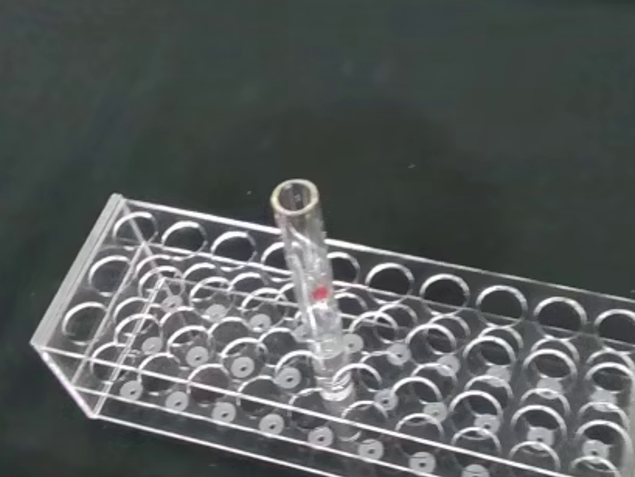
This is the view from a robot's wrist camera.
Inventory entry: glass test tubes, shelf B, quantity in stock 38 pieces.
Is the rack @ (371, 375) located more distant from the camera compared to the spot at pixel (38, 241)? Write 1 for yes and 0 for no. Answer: 0
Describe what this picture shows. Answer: A clear tube with a red mark stands in a transparent rack full of round holes, set against a dark background.
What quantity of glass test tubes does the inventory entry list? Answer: 38 pieces
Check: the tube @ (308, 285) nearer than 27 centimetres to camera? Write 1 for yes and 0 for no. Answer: 0
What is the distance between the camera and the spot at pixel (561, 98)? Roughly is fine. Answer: Close to 54 centimetres.
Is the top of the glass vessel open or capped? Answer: Open
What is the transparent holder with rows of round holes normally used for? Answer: It is used to hold test tubes upright.
